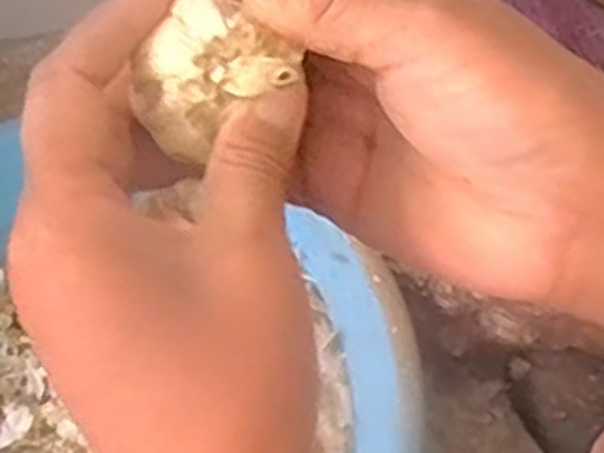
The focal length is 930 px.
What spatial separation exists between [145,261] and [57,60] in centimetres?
5.7

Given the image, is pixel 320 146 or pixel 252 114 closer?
pixel 252 114

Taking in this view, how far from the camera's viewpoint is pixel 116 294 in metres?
0.207

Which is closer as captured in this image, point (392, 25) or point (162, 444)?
point (162, 444)

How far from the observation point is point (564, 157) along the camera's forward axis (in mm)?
226

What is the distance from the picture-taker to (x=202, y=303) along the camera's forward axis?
0.207 meters

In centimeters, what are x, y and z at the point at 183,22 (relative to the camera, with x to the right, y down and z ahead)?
(-3.2, -5.4, 24.5)

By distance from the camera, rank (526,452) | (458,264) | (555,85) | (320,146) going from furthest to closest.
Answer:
(526,452) → (320,146) → (458,264) → (555,85)

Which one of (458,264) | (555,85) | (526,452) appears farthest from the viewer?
(526,452)

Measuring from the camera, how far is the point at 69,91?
0.739 feet

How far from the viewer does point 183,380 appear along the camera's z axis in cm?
20.4

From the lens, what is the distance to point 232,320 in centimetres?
20.6

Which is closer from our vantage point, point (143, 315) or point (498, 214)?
point (143, 315)

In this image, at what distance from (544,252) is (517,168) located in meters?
0.025

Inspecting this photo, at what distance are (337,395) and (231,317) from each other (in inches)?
18.37

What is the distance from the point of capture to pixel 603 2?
0.720 meters

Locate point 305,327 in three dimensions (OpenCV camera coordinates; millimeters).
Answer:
(1, 24, 224)

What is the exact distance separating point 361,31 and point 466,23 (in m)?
0.026

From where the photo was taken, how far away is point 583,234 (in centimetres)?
23.5

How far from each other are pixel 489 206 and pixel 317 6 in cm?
6.8

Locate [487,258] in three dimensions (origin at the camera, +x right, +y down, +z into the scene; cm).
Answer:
(4.9, 0.9, 24.6)

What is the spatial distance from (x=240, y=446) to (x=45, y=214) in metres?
0.069

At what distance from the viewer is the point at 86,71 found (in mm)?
230
